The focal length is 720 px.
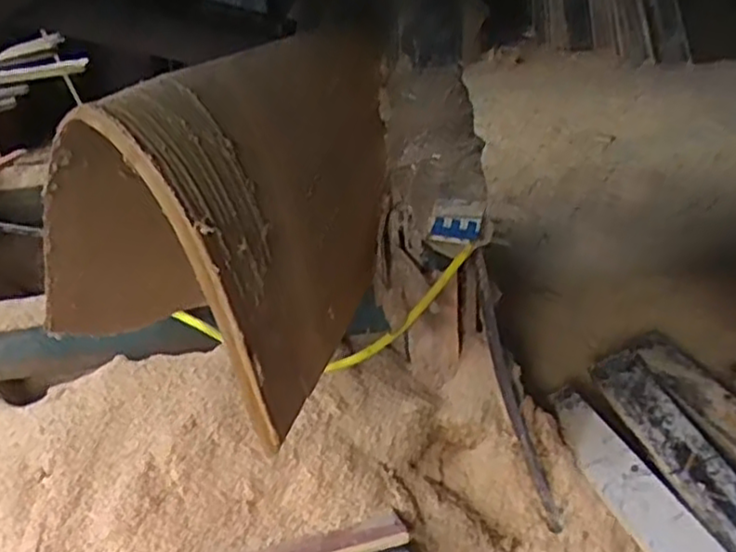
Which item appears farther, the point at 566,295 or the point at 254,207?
the point at 566,295

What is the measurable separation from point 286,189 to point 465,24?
8.86 inches

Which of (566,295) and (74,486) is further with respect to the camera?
(566,295)

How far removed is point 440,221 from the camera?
0.737m

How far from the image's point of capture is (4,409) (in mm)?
827

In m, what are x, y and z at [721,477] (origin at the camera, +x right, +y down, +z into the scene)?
(0.395, 0.225, 0.808)

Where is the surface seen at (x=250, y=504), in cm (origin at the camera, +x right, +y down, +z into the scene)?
(-12.7, 24.7, 78.3)

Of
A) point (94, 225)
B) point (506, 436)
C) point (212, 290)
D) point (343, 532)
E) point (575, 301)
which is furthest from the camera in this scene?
point (575, 301)

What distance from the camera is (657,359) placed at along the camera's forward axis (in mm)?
1081

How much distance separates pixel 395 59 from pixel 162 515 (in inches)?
20.92

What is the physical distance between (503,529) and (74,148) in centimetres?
63.5

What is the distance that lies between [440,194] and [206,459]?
0.381 m

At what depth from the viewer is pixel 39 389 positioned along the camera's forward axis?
0.909 metres

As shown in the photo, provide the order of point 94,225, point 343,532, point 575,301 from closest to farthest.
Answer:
point 94,225, point 343,532, point 575,301

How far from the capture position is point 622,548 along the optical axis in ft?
2.711

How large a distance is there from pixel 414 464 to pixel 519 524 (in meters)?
0.144

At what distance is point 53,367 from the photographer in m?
0.868

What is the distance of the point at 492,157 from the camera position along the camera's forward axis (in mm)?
2378

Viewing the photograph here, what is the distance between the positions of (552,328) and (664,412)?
401mm

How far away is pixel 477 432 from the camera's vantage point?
34.97 inches

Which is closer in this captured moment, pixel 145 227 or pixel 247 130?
pixel 247 130

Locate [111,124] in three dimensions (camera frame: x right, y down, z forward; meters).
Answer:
(-0.179, -0.105, 0.505)

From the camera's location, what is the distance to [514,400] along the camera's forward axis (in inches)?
34.54
